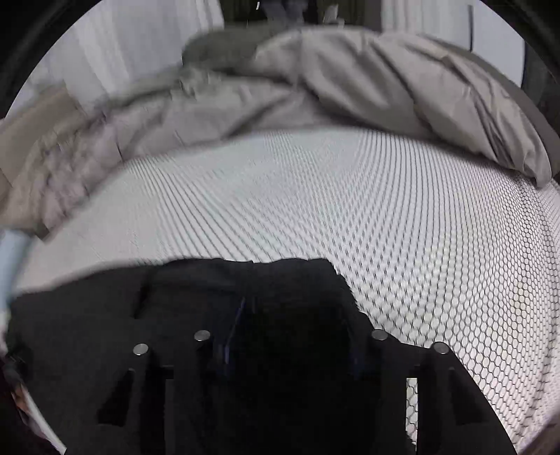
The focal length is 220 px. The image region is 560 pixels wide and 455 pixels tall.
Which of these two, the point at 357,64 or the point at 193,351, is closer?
the point at 193,351

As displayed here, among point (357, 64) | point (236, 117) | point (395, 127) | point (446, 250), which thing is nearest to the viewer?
point (446, 250)

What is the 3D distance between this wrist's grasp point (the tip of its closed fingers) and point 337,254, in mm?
89

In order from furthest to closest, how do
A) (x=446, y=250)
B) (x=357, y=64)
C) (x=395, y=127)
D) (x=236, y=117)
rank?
(x=236, y=117) → (x=395, y=127) → (x=357, y=64) → (x=446, y=250)

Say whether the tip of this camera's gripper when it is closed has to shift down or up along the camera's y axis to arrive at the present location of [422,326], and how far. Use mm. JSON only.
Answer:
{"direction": "down", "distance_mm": 37}

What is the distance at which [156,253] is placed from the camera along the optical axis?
235mm

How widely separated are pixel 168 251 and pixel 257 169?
0.174 metres

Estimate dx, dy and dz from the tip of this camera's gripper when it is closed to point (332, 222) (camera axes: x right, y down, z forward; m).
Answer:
(0.045, -0.055, 0.100)

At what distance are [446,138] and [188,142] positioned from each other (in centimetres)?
49.4

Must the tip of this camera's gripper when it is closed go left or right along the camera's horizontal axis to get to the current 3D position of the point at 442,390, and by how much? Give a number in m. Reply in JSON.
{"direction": "right", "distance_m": 0.049}

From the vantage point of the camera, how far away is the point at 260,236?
232 millimetres

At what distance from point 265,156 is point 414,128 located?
10.08 inches

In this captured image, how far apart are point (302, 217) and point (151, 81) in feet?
2.017

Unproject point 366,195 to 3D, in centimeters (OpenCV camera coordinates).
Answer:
(9.2, -5.3, 24.1)

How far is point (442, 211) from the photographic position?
8.19 inches

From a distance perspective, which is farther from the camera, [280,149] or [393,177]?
[280,149]

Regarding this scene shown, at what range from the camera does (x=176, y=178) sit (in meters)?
0.338

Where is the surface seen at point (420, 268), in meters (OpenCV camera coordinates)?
(0.124, 0.028, 0.175)

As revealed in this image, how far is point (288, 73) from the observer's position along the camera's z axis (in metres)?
0.313

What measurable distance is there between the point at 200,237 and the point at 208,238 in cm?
1.1

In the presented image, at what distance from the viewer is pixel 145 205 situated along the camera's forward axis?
30.6 centimetres

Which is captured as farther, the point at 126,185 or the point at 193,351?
the point at 126,185

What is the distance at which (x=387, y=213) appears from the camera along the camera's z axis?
221 mm

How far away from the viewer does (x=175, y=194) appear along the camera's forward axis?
0.307 m

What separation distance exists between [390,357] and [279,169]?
282 mm

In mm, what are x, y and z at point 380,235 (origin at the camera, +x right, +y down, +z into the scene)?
(94, -4, 205)

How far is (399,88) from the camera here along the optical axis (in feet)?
0.754
